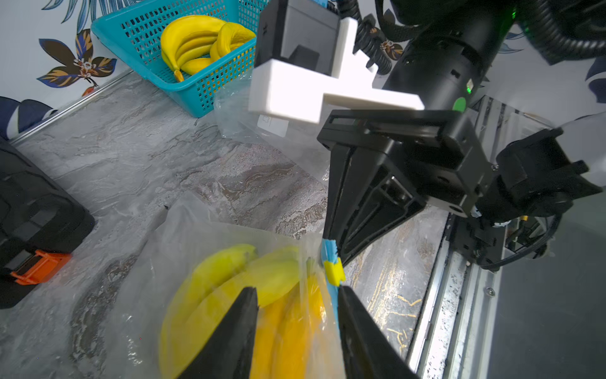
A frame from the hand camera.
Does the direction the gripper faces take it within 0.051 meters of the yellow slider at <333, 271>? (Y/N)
Y.
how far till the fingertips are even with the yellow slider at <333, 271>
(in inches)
1.1 inches.
